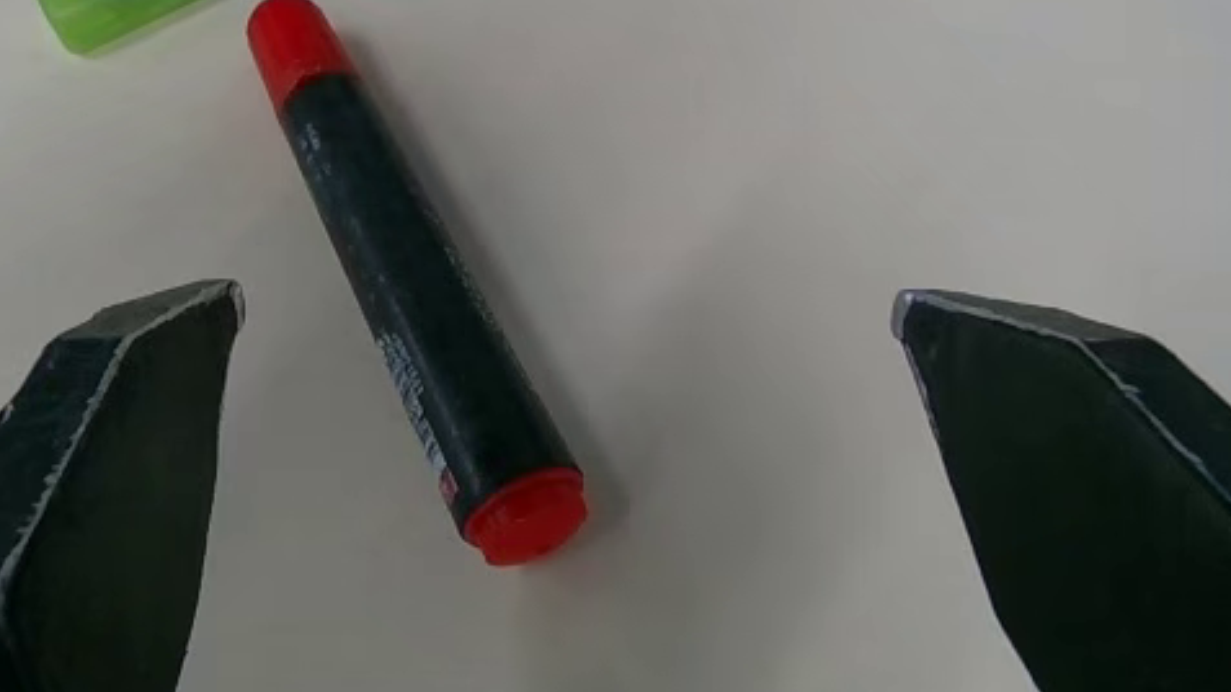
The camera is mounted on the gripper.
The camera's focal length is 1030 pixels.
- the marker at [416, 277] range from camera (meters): 0.176
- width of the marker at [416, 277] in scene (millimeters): 19
